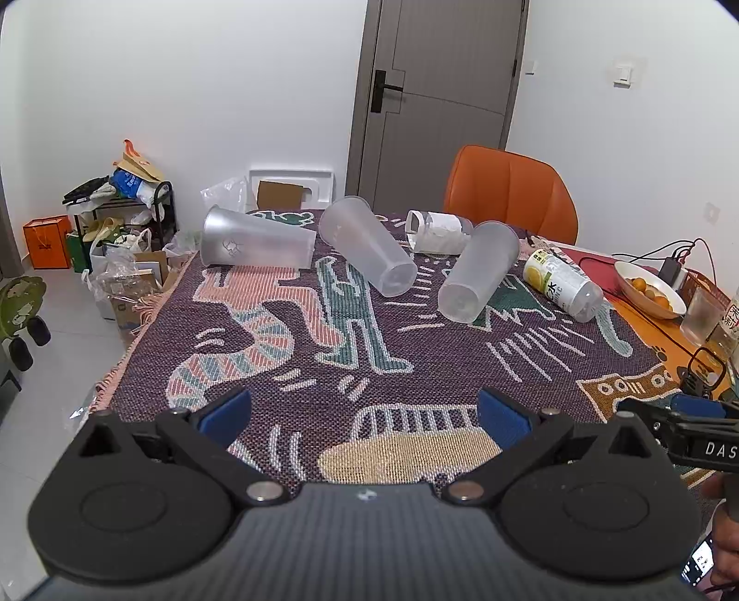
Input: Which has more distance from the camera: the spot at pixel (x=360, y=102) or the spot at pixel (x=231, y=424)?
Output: The spot at pixel (x=360, y=102), it's more distant.
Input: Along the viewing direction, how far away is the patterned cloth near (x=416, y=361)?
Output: 33.8 cm, roughly.
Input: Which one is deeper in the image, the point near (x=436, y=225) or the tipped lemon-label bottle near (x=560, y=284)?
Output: The point near (x=436, y=225) is deeper.
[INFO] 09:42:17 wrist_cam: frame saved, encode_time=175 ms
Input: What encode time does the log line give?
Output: 175 ms
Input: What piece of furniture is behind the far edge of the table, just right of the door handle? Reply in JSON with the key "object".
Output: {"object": "chair"}
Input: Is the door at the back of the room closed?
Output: Yes, it's closed.
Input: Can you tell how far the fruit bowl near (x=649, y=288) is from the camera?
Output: Estimated at 55.1 cm.
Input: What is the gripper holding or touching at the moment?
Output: The gripper is open and isn't holding anything.
